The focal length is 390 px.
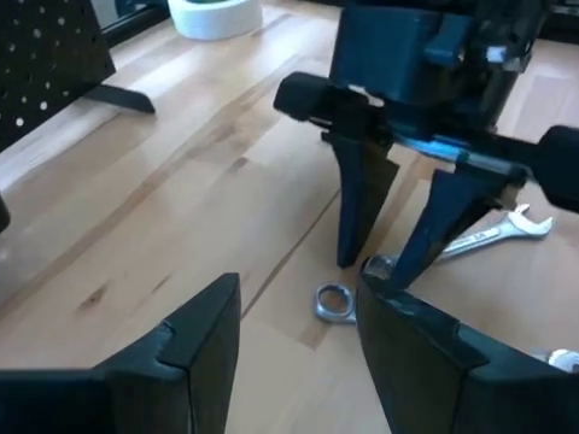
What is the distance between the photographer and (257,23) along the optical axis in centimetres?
49.8

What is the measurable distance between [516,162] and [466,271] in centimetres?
8.4

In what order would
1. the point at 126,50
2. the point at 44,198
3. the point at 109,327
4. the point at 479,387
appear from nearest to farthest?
the point at 479,387 < the point at 109,327 < the point at 44,198 < the point at 126,50

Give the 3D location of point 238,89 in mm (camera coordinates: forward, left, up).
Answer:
(394, 53, 129)

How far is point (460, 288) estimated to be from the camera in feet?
0.761

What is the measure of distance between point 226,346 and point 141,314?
0.160m

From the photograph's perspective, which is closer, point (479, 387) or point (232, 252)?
point (479, 387)

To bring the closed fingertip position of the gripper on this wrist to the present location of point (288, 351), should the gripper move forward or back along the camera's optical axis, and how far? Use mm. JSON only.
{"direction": "forward", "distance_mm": 96}

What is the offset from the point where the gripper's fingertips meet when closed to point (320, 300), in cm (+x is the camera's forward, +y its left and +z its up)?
(11.6, -1.5, -2.8)

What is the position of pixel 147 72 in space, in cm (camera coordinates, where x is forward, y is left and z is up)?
(42.6, 15.9, 16.1)

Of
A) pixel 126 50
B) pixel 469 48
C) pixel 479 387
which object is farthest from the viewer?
pixel 126 50

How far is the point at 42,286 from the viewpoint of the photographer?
234 mm

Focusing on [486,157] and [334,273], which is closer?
[486,157]

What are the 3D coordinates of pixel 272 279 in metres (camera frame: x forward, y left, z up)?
(0.237, 0.011, -0.038)

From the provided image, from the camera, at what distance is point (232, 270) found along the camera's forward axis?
241mm

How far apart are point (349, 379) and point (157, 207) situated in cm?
17.6

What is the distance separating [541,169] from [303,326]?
134mm

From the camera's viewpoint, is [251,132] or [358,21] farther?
[251,132]

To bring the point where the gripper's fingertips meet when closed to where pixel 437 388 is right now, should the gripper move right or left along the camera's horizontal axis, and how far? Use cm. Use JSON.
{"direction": "right", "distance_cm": 2.2}

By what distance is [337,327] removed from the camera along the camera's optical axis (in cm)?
21.5

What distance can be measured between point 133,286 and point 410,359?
0.199 m

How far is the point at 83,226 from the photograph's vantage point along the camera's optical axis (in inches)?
10.59

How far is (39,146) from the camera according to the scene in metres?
0.335

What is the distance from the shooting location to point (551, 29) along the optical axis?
17.49 inches

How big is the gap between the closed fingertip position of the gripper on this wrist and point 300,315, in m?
0.116

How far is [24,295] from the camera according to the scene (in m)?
0.229

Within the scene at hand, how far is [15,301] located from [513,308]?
0.956 ft
